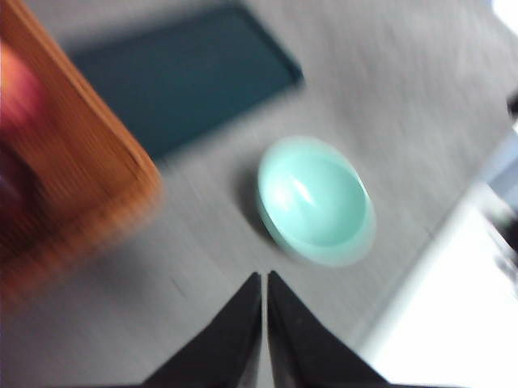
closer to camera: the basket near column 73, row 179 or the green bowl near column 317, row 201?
the basket

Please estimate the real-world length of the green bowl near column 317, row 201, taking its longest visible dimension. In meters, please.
about 0.169 m

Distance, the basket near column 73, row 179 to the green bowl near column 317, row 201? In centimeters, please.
about 25.6 cm

